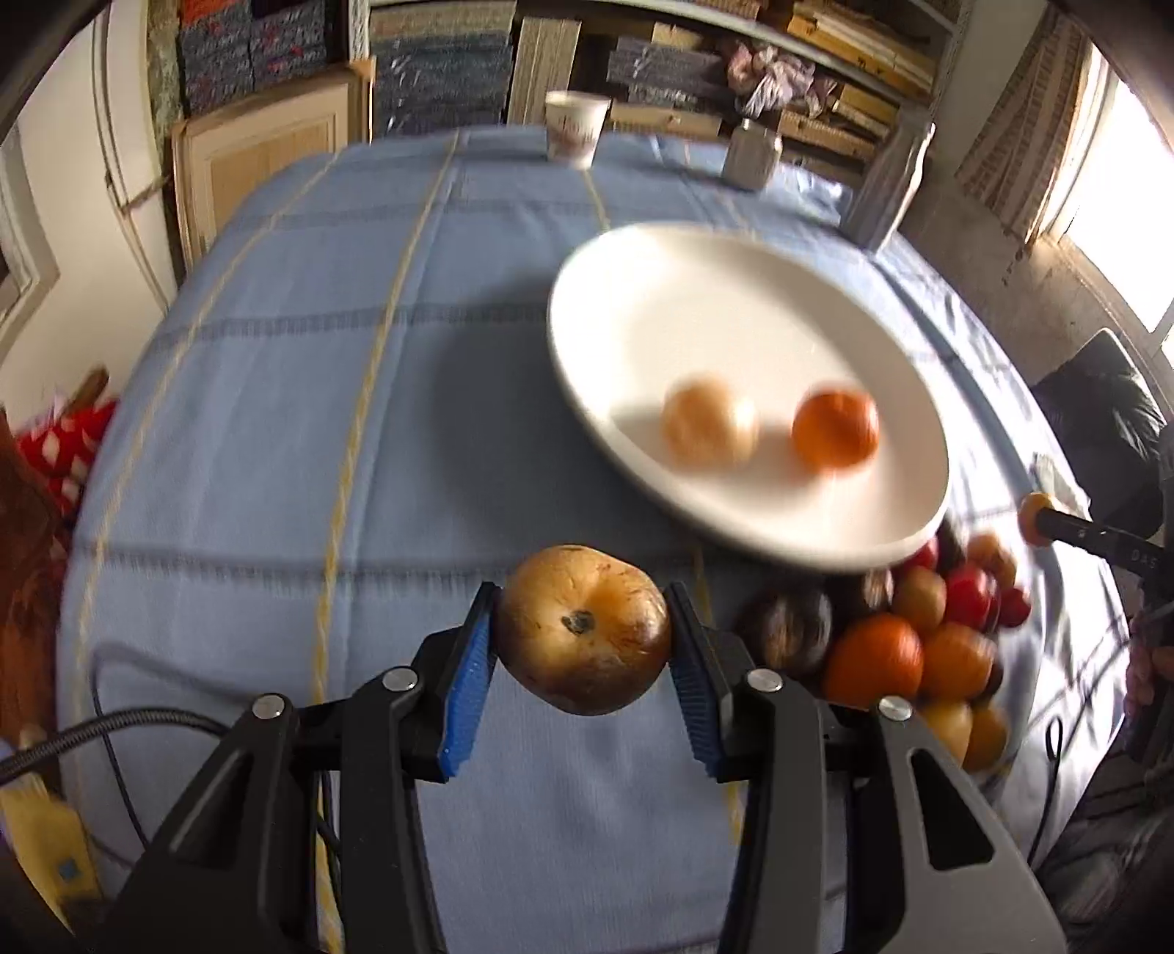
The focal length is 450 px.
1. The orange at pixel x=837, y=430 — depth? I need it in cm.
19.0
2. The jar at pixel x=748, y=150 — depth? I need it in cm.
41.4
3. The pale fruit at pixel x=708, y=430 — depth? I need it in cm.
18.9
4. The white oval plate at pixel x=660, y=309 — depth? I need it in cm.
26.9
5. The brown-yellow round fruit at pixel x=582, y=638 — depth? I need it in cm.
9.9
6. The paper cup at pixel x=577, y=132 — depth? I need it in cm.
38.6
